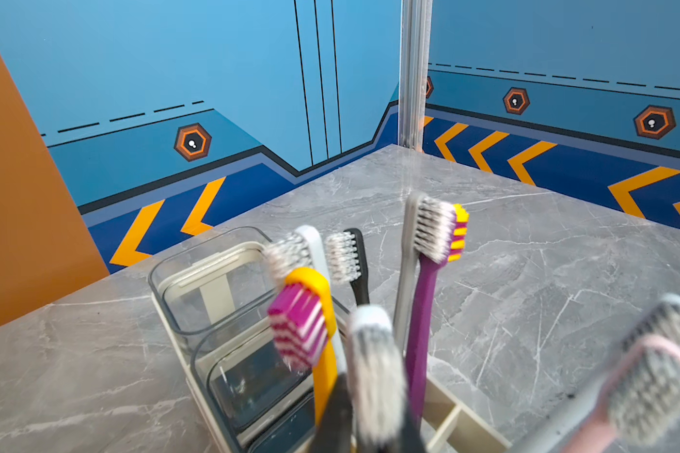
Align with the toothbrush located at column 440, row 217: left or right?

right

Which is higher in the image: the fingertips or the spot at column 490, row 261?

the spot at column 490, row 261

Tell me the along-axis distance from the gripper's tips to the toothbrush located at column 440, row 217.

3.5 centimeters

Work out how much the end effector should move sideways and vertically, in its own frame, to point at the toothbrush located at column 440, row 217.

right 2.5 centimeters and up 3.4 centimeters

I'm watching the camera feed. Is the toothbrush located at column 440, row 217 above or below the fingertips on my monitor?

above

